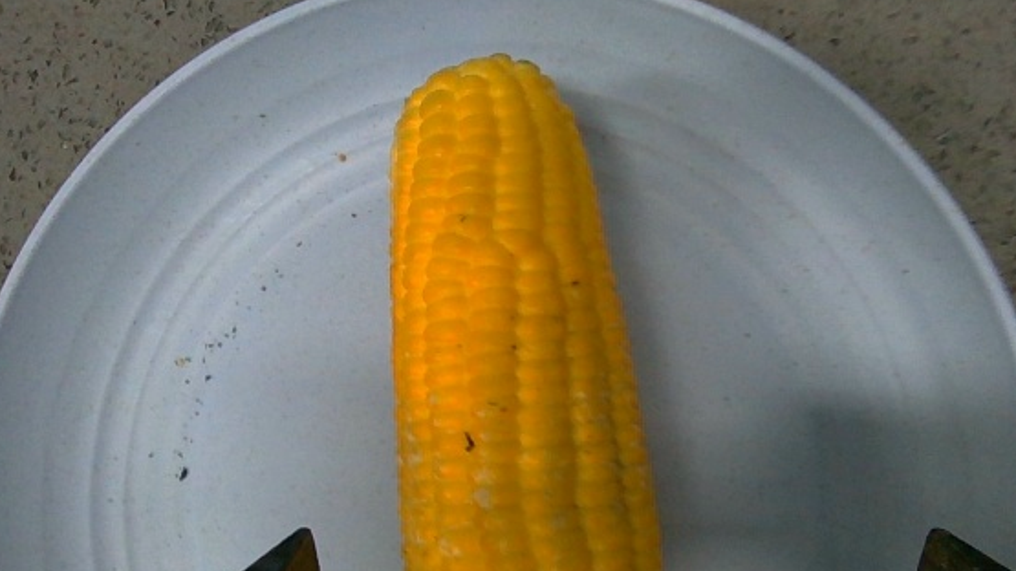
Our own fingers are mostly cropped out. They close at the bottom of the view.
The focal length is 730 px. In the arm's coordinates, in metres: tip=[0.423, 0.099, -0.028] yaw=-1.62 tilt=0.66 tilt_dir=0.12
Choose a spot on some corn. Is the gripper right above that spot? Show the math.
Corn: pixel (517, 451)
Spot straight below the gripper: (606, 535)
Gap right in the image ≈ -0.015 m
Gap up in the image ≈ 0.013 m
Image right, in the arm's axes = (cos(yaw), sin(yaw)) = (cos(-1.62), sin(-1.62)) = (-0.049, -0.999)
Image up, in the arm's axes = (-sin(yaw), cos(yaw)) = (0.999, -0.049)
Move = gap right × image right + gap up × image up = -0.015 × (-0.049, -0.999) + 0.013 × (0.999, -0.049) = (0.014, 0.014) m
New position = tip + move = (0.423, 0.099) + (0.014, 0.014) = (0.437, 0.113) m
Length of the move = √(0.014² + 0.014²) = 0.01980 m
Lined up (within 0.02 m)? 0.01980 < 0.02, so yes
